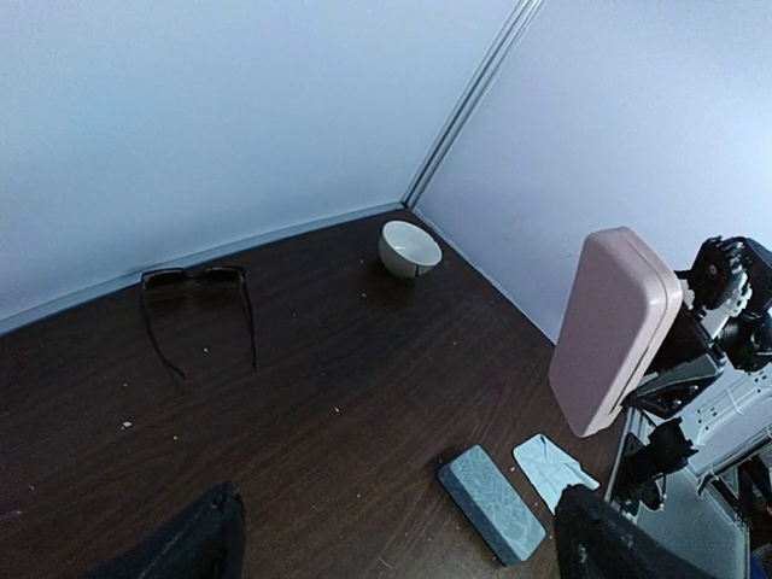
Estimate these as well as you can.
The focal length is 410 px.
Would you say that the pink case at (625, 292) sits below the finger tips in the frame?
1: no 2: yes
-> 1: no
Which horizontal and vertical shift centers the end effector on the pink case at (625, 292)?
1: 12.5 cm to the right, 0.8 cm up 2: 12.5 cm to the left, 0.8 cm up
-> 1: 12.5 cm to the right, 0.8 cm up
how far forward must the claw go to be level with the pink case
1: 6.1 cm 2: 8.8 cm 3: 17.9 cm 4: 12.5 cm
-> 4: 12.5 cm
